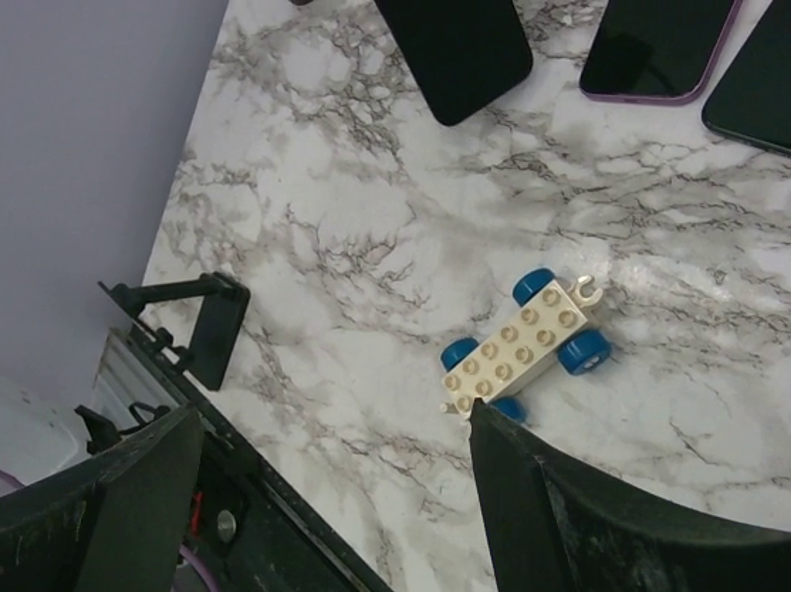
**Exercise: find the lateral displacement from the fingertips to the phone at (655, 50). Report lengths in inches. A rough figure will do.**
right by 7 inches

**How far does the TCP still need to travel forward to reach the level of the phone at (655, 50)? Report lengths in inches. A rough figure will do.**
approximately 9 inches

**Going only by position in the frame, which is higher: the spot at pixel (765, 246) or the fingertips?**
the spot at pixel (765, 246)

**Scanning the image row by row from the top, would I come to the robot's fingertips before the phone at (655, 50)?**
no

